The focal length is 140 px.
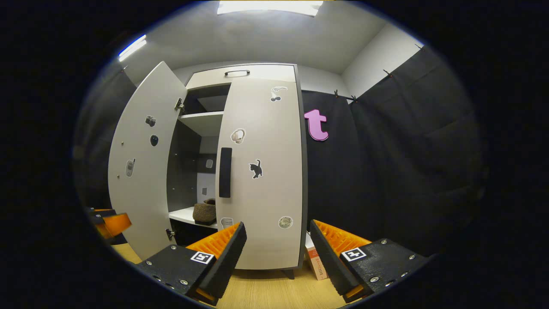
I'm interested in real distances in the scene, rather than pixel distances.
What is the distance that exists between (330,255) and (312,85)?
216.9 cm

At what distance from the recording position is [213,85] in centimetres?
46.9

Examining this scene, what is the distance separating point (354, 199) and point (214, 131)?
1028mm

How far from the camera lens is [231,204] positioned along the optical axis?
35.6 centimetres

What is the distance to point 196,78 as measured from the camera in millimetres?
467

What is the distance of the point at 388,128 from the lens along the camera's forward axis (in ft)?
2.202

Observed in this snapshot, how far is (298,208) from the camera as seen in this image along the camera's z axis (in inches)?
14.66

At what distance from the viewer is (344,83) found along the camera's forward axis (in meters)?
1.806

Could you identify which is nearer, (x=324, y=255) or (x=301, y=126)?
(x=324, y=255)

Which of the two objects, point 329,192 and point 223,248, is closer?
point 223,248

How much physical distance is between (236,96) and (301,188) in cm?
41.5

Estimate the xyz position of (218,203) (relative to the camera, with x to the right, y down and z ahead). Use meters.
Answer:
(-0.164, 0.151, 0.353)

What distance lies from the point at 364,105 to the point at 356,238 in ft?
4.004

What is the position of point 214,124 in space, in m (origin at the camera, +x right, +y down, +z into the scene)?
(-0.278, -0.175, 0.565)

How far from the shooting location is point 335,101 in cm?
104.9

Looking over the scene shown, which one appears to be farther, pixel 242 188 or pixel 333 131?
pixel 333 131

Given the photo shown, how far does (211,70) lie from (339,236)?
2.576 feet

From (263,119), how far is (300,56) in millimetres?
2194

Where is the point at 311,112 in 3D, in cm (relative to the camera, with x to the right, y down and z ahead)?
(28.9, -41.1, 100.2)

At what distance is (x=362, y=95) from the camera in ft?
3.007

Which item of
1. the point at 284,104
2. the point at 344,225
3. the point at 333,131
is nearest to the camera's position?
the point at 284,104

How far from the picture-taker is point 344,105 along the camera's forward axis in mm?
1021

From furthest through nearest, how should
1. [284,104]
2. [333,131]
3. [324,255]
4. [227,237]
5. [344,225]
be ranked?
1. [333,131]
2. [344,225]
3. [284,104]
4. [227,237]
5. [324,255]
